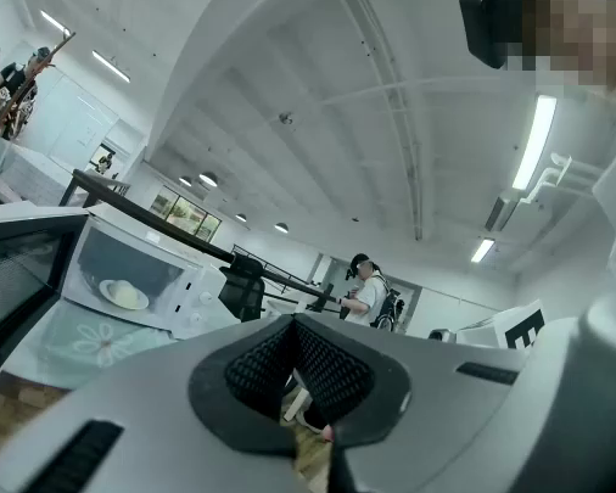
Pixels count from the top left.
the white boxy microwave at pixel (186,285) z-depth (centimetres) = 48.5
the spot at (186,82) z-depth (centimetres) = 113.0
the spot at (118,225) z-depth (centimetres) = 31.7
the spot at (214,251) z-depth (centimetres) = 124.9
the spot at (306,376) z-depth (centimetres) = 9.9
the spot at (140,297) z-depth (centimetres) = 44.4
